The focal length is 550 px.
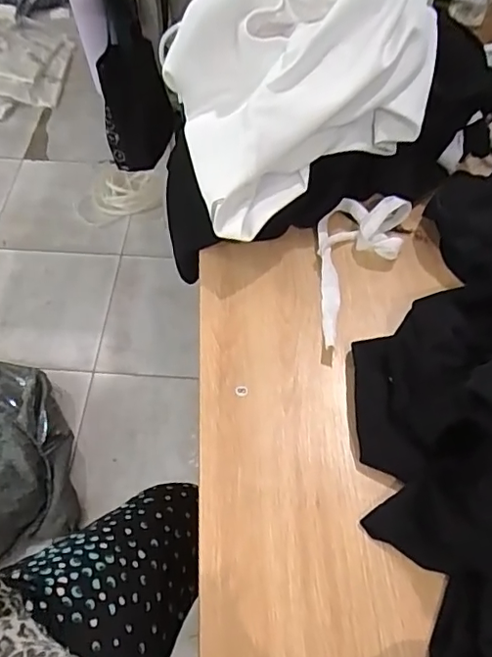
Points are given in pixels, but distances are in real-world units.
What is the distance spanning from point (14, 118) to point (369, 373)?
180.1cm

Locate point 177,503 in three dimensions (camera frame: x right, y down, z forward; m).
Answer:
(-0.079, 0.202, 0.614)

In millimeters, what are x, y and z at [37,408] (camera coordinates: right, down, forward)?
(-471, 183, 1222)

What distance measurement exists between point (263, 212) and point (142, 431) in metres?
0.82

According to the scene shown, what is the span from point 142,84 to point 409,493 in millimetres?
1039

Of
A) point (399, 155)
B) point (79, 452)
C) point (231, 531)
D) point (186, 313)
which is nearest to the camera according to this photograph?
point (231, 531)

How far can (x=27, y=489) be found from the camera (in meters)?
1.09

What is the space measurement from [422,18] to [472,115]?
11.5 centimetres

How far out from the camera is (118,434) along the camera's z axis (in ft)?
4.11

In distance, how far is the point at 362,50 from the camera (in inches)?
23.28

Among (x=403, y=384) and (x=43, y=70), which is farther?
(x=43, y=70)

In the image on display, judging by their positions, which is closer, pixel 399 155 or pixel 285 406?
pixel 285 406

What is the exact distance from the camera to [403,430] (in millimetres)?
460

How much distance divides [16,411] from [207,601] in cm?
93.3

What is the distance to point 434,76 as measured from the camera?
0.62 m

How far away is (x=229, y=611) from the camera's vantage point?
39.8cm

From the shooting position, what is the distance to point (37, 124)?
1.88 meters

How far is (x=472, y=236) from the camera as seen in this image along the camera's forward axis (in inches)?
23.18

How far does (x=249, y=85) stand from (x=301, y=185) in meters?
0.15

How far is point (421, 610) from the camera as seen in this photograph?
397mm

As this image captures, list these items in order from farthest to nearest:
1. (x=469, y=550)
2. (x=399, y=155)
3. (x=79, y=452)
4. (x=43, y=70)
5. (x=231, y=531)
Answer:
(x=43, y=70) > (x=79, y=452) > (x=399, y=155) > (x=231, y=531) > (x=469, y=550)

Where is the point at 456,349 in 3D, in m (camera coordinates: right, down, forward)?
(0.178, 0.019, 0.468)
